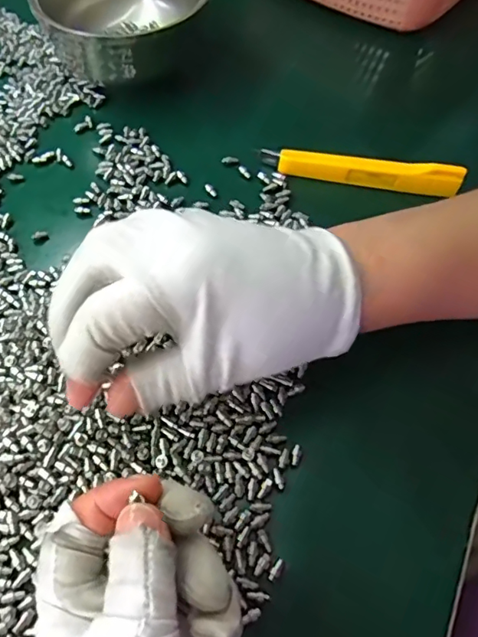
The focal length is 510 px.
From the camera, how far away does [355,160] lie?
339 millimetres

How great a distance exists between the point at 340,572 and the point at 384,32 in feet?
1.34

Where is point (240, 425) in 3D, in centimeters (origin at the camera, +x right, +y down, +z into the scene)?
(0.0, 5.3, 25.3)

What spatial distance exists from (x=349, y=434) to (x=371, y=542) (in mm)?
49

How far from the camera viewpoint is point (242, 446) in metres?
0.25

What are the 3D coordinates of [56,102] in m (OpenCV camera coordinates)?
(-0.138, -0.162, 0.365)

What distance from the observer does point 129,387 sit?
0.641 feet

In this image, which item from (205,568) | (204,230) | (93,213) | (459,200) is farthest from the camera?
(93,213)

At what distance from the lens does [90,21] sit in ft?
1.23

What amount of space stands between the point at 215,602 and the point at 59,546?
0.06 metres

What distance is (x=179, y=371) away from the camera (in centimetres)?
19.8

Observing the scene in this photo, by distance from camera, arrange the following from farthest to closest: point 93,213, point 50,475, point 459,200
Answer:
point 93,213
point 459,200
point 50,475

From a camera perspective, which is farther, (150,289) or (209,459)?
(209,459)

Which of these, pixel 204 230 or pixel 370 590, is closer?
pixel 204 230

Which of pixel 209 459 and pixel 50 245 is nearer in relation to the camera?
pixel 209 459

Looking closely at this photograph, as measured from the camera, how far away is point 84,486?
9.00 inches

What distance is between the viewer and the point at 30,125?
35.4 centimetres

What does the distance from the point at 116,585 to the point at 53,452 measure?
0.295ft

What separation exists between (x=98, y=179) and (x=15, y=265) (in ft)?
0.28

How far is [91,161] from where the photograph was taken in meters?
0.34

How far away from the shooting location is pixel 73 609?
16.7cm

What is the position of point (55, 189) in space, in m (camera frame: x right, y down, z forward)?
(-0.124, -0.087, 0.328)

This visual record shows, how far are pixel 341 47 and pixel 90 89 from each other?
0.21 metres
